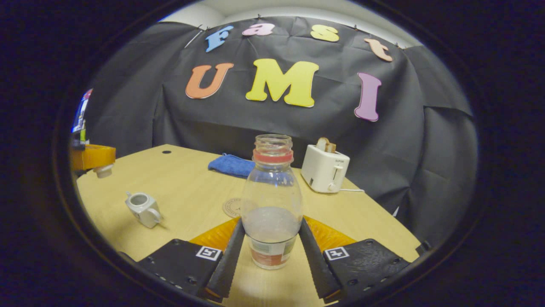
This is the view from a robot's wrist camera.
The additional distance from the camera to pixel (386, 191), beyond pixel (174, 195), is 270 mm.
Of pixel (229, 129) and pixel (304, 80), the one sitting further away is pixel (229, 129).
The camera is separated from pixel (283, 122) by 643 mm.
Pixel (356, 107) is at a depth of 541 mm.
